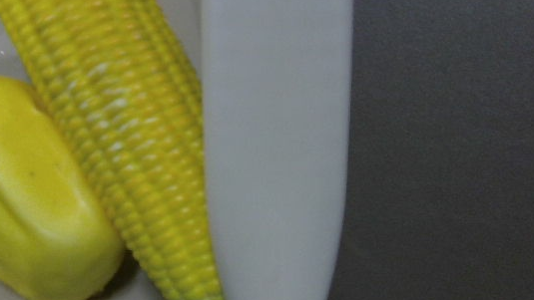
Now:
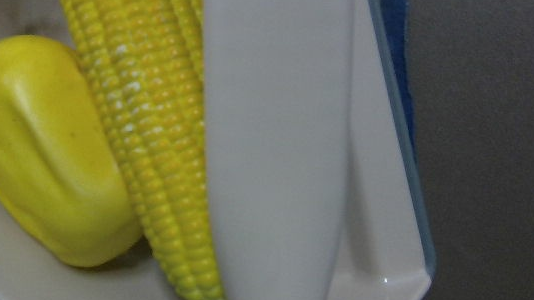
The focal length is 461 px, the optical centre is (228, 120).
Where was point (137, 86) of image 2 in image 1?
moved
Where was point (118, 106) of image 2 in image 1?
moved
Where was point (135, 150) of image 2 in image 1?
moved
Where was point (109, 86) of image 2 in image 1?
moved
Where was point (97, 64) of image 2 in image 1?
moved
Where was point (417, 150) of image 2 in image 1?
hidden
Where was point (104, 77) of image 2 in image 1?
moved
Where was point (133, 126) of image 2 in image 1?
moved
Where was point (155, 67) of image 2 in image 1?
moved
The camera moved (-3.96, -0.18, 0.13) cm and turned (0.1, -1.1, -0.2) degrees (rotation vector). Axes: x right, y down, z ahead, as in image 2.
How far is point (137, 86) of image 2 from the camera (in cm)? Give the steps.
Match in image 1: it moved, so can't triangulate
Estimated depth ≈ 13.9 cm
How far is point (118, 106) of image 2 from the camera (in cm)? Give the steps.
Match in image 1: it moved, so can't triangulate
Estimated depth ≈ 14.2 cm
